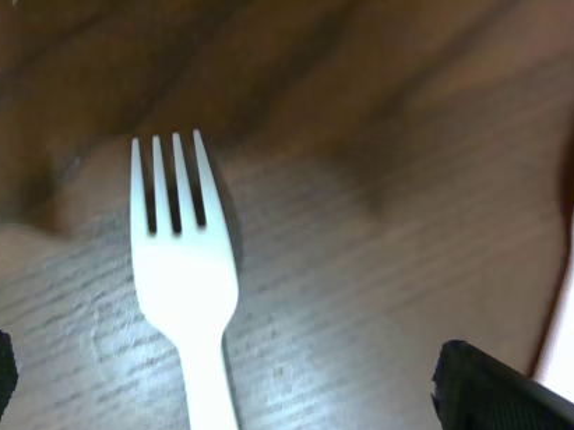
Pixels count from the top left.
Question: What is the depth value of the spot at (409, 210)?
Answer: Measured from the camera, the spot at (409, 210) is 12.7 cm away.

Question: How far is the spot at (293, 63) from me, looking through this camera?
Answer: The camera is separated from the spot at (293, 63) by 11.0 cm.

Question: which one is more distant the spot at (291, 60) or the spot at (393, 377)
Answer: Checking the spot at (291, 60) against the spot at (393, 377), the farther from the camera turns out to be the spot at (393, 377).

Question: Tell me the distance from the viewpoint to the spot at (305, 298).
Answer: From where the picture was taken, the spot at (305, 298) is about 13.0 cm away.

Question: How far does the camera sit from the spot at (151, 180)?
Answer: The spot at (151, 180) lies at roughly 11.2 cm from the camera.

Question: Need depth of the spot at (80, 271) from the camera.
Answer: The depth at the spot at (80, 271) is 11.7 cm.

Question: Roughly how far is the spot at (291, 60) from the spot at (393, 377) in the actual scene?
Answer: In the real scene, the spot at (291, 60) and the spot at (393, 377) are separated by 9.7 cm, point to point.

